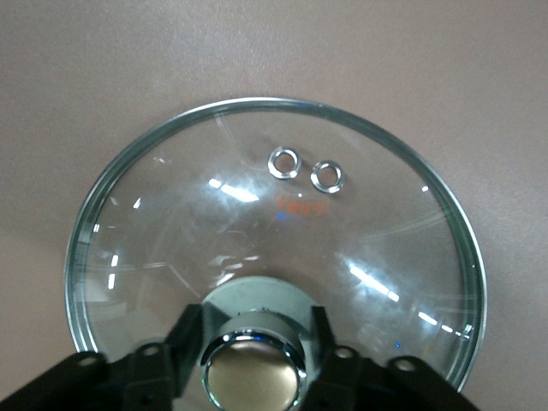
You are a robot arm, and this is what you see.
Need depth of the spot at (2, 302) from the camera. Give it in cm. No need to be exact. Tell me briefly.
I'd estimate 21 cm.
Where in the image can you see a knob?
(253, 372)
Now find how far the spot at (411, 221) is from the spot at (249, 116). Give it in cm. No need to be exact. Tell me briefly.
Looks like 10 cm.
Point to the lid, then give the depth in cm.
(274, 248), 19 cm
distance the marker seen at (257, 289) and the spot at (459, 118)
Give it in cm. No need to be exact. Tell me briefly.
I can't spot any marker.
